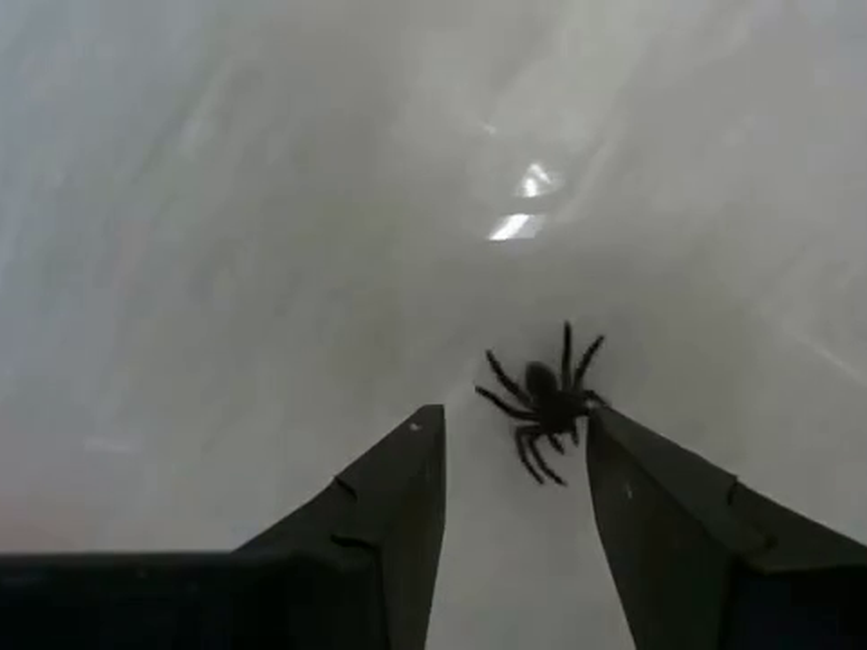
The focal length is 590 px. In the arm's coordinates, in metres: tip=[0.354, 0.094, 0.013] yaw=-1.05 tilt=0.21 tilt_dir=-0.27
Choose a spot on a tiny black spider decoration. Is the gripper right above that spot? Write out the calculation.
Tiny black spider decoration: pixel (542, 401)
Spot straight below the gripper: (500, 402)
Gap right in the picture ≈ 0.009 m
Gap up in the picture ≈ 0.000 m
Picture right, in the arm's axes = (cos(yaw), sin(yaw)) = (cos(-1.05), sin(-1.05)) = (0.498, -0.867)
Picture up, in the arm's axes = (-sin(yaw), cos(yaw)) = (0.867, 0.498)
Move = gap right × picture right + gap up × picture up = 0.009 × (0.498, -0.867) + 0.000 × (0.867, 0.498) = (0.004, -0.008) m
Goal = tip + move = (0.354, 0.094) + (0.004, -0.008) = (0.358, 0.086) m
Distance to move = √(0.004² + (-0.008)²) = 0.009 m
Lined up (within 0.02 m)? 0.009 < 0.02, so yes
